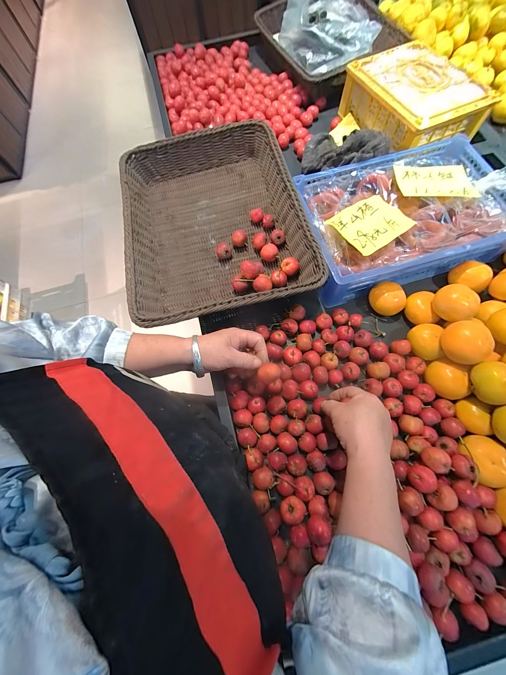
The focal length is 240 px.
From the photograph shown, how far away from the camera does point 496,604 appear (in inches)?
12.59

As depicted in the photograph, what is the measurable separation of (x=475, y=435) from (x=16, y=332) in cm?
66.1

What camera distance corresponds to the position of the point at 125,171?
22.75 inches

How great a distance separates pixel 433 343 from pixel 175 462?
47.0 cm

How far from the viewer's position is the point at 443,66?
671 millimetres

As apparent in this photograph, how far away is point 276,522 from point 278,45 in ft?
5.029

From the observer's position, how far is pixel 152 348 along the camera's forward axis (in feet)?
1.083

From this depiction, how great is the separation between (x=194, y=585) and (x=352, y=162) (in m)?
0.750

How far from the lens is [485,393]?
37.5 cm

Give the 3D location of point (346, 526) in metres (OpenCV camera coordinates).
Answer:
(0.095, 0.192, 0.239)

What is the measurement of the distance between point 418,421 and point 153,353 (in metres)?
0.442

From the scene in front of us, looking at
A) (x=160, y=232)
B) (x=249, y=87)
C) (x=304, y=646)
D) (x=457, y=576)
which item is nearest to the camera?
(x=304, y=646)

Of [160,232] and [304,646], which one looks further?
[160,232]

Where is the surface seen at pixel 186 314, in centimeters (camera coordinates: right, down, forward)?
(-11.3, -3.9, 39.9)

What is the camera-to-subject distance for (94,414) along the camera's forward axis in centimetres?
19.4

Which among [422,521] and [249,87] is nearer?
[422,521]

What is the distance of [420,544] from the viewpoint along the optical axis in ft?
1.069

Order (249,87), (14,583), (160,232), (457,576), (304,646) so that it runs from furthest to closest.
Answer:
(249,87), (160,232), (457,576), (304,646), (14,583)

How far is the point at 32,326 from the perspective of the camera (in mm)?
282

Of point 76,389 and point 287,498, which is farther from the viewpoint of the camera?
point 287,498

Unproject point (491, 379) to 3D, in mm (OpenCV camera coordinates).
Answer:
(374, 66, 369)

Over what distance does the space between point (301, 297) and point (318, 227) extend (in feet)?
0.472

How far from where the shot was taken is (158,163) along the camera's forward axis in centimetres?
62.3
